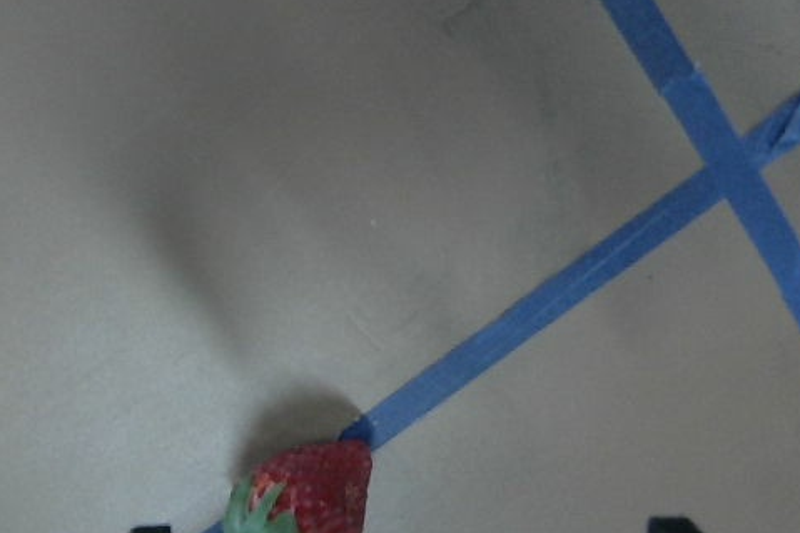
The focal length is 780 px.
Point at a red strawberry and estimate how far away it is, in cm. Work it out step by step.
Location: (294, 517)
Opposite edges: (230, 504), (363, 524)
Span in the image = sqrt((363 - 230)^2 + (524 - 504)^2) = 134 px
Real span: about 3.1 cm
Distance = focal length * real span / span in the image = 780 * 3.1 / 134 = 18.0 cm
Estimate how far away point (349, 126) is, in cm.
17.3
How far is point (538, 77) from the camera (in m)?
0.17
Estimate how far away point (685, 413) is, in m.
0.20
